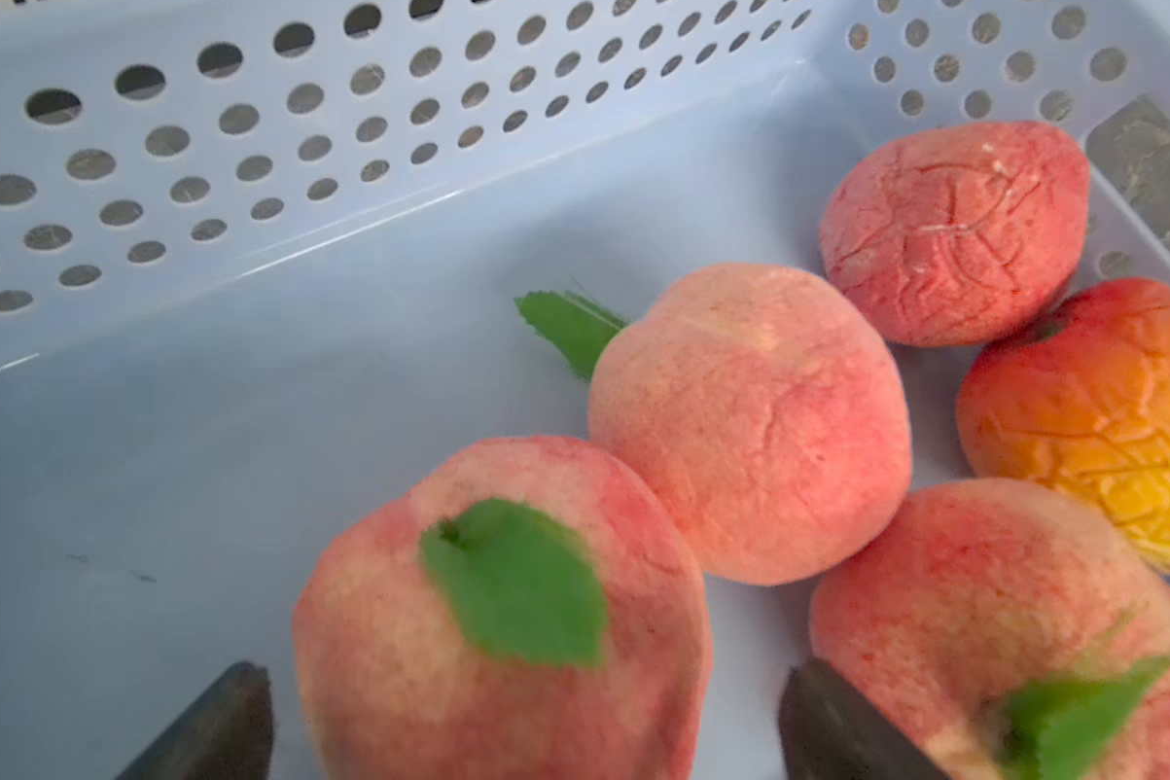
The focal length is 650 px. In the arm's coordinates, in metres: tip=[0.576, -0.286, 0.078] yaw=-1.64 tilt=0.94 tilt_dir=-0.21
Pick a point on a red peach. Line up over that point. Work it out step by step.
Red peach: at (507, 772)
Where the gripper would land: (525, 688)
Gap right in the picture ≈ -0.003 m
Gap up in the picture ≈ -0.008 m
Picture right, in the arm's axes = (cos(yaw), sin(yaw)) = (cos(-1.64), sin(-1.64)) = (-0.069, -0.998)
Picture up, in the arm's axes = (-sin(yaw), cos(yaw)) = (0.998, -0.069)
Move = gap right × picture right + gap up × picture up = -0.003 × (-0.069, -0.998) + (-0.008) × (0.998, -0.069) = (-0.008, 0.004) m
Target = tip + move = (0.576, -0.286) + (-0.008, 0.004) = (0.568, -0.282) m
Distance to move = √((-0.008)² + 0.004²) = 0.009 m
Already lined up (within 0.02 m)? 0.009 < 0.02, so yes
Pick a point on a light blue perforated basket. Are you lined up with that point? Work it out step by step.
Light blue perforated basket: at (53, 302)
Where the gripper would land: (525, 688)
Gap right in the picture ≈ -0.102 m
Gap up in the picture ≈ 0.075 m
Picture right, in the arm's axes = (cos(yaw), sin(yaw)) = (cos(-1.64), sin(-1.64)) = (-0.069, -0.998)
Picture up, in the arm's axes = (-sin(yaw), cos(yaw)) = (0.998, -0.069)
Move = gap right × picture right + gap up × picture up = -0.102 × (-0.069, -0.998) + 0.075 × (0.998, -0.069) = (0.082, 0.097) m
Target = tip + move = (0.576, -0.286) + (0.082, 0.097) = (0.658, -0.189) m
Distance to move = √(0.082² + 0.097²) = 0.127 m
Lined up (within 0.02 m)? 0.127 ≥ 0.02, so no
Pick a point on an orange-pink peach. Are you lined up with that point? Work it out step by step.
Orange-pink peach: at (747, 400)
Where the gripper would land: (525, 688)
Gap right in the picture ≈ 0.044 m
Gap up in the picture ≈ 0.045 m
Picture right, in the arm's axes = (cos(yaw), sin(yaw)) = (cos(-1.64), sin(-1.64)) = (-0.069, -0.998)
Picture up, in the arm's axes = (-sin(yaw), cos(yaw)) = (0.998, -0.069)
Move = gap right × picture right + gap up × picture up = 0.044 × (-0.069, -0.998) + 0.045 × (0.998, -0.069) = (0.042, -0.047) m
Target = tip + move = (0.576, -0.286) + (0.042, -0.047) = (0.618, -0.333) m
Distance to move = √(0.042² + (-0.047)²) = 0.063 m
Lined up (within 0.02 m)? 0.063 ≥ 0.02, so no
